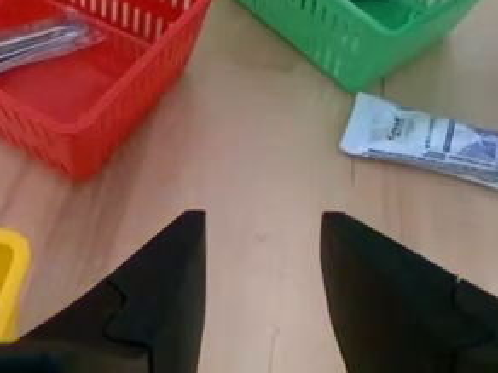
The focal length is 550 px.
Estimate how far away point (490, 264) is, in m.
0.236
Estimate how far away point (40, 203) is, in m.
0.237
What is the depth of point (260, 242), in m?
0.234
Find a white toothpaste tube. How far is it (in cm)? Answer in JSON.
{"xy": [394, 133], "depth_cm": 26.1}
